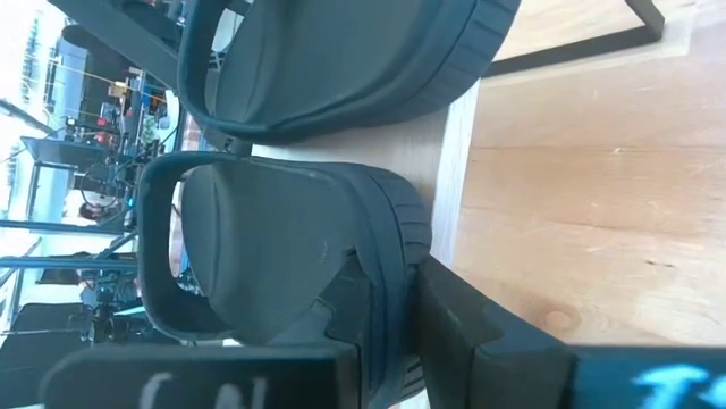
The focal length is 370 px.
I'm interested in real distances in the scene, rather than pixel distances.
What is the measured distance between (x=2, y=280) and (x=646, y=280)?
4.284 m

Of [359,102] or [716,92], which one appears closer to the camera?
[359,102]

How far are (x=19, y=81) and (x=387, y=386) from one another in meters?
4.308

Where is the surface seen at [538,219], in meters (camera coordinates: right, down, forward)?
(0.113, 0.011, 0.232)

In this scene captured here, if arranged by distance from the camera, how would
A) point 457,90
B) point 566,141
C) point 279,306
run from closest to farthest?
point 457,90 < point 279,306 < point 566,141

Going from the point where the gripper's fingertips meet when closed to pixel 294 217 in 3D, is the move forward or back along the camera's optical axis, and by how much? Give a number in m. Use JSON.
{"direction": "forward", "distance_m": 0.030}

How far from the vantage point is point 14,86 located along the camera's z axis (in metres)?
3.058

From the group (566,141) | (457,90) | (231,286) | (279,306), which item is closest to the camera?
(457,90)

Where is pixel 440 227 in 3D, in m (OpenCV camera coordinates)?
(0.026, 0.008, 0.121)

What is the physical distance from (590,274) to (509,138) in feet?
0.341

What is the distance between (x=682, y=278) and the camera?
0.558ft

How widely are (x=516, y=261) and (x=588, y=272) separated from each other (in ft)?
0.145

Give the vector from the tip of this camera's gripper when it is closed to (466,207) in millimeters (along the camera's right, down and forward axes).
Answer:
(70, -15, 171)

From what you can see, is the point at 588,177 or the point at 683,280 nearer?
the point at 683,280

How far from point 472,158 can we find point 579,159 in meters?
0.080

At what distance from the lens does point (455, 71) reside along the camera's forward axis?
0.105m

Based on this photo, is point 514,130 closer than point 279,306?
No

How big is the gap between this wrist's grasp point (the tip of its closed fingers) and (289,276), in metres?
0.052

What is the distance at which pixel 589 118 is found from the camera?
0.700 feet

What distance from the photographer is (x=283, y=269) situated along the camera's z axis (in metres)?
0.147

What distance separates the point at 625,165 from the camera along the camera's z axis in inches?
7.70

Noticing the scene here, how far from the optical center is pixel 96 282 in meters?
1.601

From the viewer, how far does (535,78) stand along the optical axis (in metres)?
0.245

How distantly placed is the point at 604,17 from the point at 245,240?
239mm

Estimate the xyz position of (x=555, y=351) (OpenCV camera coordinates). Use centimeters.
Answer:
(2.4, 1.9, 4.5)

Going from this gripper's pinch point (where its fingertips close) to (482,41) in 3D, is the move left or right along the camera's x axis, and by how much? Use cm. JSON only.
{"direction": "right", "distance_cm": 2.3}

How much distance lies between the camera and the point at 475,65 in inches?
4.14
